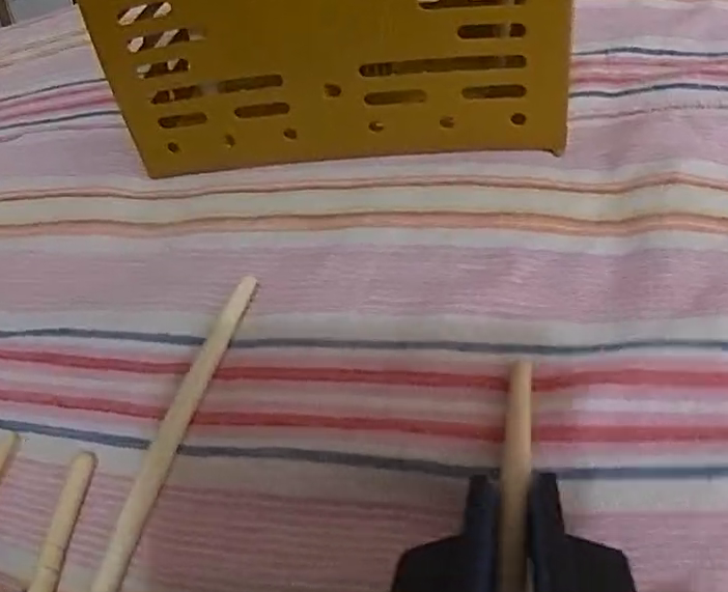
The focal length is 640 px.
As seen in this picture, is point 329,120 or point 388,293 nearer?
point 388,293

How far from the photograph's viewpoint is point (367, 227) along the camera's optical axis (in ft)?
0.601

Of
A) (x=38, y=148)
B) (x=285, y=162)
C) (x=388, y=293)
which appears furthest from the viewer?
(x=38, y=148)

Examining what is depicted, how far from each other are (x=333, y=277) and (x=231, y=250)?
0.119 ft

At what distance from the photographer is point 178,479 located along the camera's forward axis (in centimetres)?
14.1

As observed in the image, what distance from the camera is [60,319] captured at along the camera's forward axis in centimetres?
18.4

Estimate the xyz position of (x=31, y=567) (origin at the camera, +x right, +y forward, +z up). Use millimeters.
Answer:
(-87, 134, -64)

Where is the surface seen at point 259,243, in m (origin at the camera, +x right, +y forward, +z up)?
(-0.031, 0.188, 0.016)

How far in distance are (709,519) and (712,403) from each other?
2.8 cm

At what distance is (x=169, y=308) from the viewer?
0.177 meters

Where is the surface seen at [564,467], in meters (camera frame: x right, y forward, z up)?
(0.041, 0.124, -0.036)

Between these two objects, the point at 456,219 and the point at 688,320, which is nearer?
the point at 688,320

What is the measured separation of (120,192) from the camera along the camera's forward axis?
223 mm

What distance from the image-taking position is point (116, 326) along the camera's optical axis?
17.8 cm

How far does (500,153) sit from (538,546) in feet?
0.450

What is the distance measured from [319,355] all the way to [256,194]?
0.072 metres

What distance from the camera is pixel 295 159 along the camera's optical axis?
0.216 metres

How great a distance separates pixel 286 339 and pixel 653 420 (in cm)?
9.0

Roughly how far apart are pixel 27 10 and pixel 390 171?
1878mm

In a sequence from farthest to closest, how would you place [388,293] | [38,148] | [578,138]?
[38,148] > [578,138] > [388,293]

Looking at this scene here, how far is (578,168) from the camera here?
0.186 metres

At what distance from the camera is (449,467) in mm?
130

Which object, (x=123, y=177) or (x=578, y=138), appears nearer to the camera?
(x=578, y=138)
